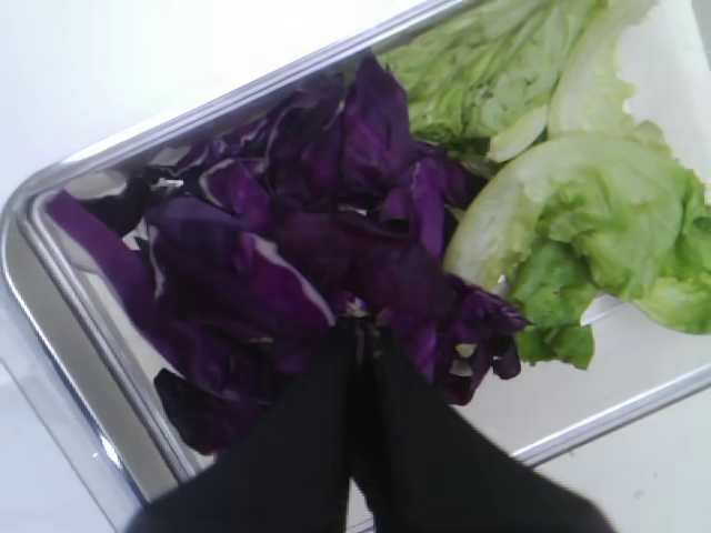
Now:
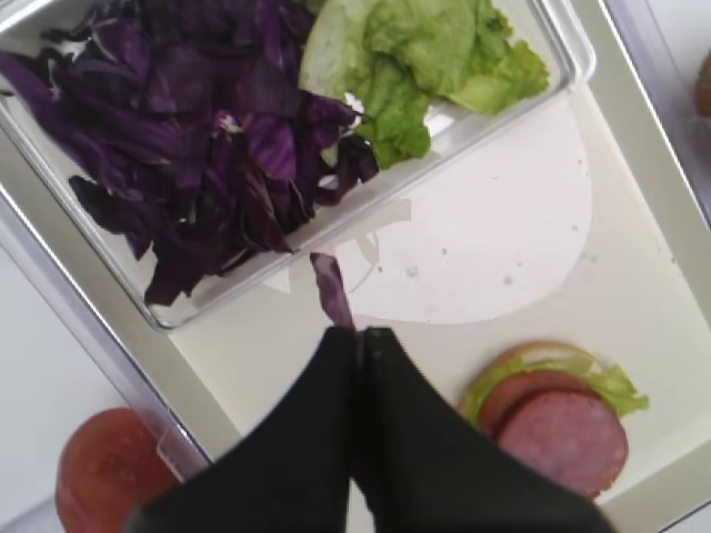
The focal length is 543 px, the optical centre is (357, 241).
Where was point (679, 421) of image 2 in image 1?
out of view
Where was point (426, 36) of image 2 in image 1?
[617, 227]
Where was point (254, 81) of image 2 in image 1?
[405, 272]
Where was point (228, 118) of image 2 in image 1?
[356, 301]
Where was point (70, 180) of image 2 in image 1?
[156, 381]
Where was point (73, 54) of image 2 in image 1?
[166, 189]
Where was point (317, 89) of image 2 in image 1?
[467, 271]
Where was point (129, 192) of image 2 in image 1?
[224, 393]
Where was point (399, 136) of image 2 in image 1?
[553, 329]
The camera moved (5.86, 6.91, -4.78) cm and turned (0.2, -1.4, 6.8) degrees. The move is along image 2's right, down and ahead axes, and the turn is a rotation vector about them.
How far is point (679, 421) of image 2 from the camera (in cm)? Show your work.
Match in image 1: out of view, so can't triangulate
Estimated depth ≈ 29.5 cm
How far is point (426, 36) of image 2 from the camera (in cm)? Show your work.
Match in image 1: (617, 227)
Lens distortion: small
Corrected for the turn = (617, 227) rotated by (-0.2, 1.4, -6.8) degrees = (630, 197)
Disparity in x = 630 - 426 = 204 px
Pixels from centre = 630 - 357 = 273 px
Depth = (focal length * move right - pixels from centre * move ahead) / disparity = (543 * 5.86 - 273 * (-4.78)) / 204 = (3181.98 - (-1304.94)) / 204 = 4486.92 / 204 = 22.0 cm
